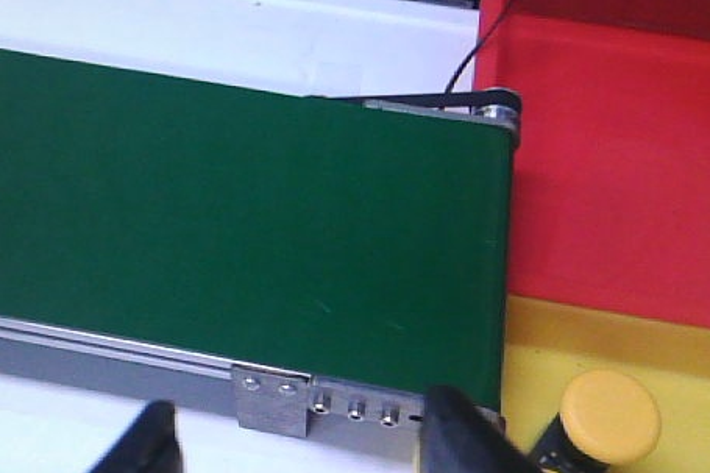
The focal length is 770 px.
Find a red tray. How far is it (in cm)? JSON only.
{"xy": [653, 78], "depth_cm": 49.9}
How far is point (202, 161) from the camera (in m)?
0.372
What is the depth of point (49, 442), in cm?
37.1
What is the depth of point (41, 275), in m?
0.338
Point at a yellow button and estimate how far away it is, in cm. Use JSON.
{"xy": [607, 414], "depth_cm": 30.1}
